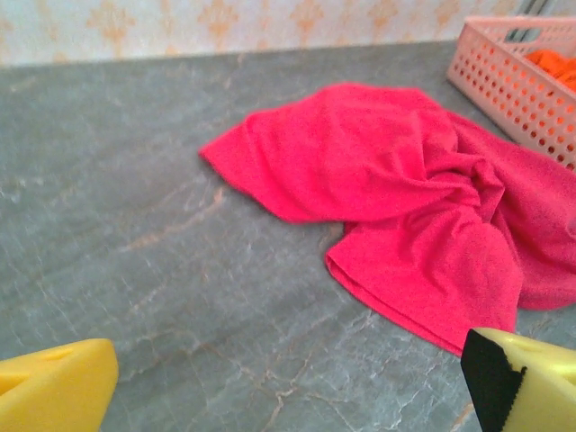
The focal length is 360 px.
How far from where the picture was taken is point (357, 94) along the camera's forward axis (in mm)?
373

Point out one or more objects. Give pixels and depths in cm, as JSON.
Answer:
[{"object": "shirt", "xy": [395, 198], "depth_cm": 30.5}]

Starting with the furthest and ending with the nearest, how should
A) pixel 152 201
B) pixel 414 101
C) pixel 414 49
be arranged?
pixel 414 49 → pixel 414 101 → pixel 152 201

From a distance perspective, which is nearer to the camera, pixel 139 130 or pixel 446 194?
pixel 446 194

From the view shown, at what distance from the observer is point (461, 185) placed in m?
0.29

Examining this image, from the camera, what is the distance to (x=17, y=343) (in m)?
0.23

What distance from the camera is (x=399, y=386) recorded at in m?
0.24

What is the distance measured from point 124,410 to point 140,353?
35 mm

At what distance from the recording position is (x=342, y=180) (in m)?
0.32

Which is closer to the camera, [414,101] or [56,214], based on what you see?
[56,214]

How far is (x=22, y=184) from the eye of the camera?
12.45 inches

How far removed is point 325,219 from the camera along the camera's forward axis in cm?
31.5

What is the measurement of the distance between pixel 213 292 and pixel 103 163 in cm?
18.1

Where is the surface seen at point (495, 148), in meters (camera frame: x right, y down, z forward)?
(0.202, -0.065, 0.335)

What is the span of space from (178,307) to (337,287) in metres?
0.12

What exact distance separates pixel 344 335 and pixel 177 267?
5.46 inches

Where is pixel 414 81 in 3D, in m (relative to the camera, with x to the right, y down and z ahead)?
(0.197, -0.204, 0.529)

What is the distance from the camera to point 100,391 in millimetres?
88
